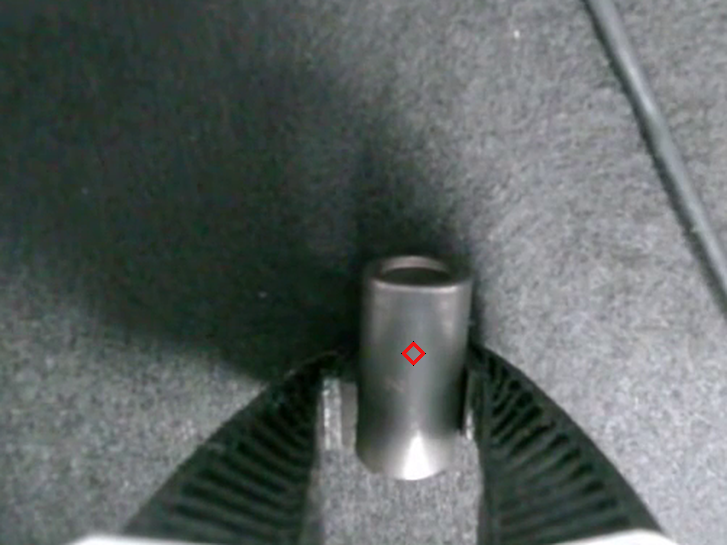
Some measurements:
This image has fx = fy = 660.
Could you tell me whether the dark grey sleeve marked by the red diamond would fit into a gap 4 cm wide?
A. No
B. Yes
B.
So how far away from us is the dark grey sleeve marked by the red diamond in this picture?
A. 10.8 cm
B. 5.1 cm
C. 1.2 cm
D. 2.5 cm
A.
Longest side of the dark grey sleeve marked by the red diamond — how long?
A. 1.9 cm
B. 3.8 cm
B.
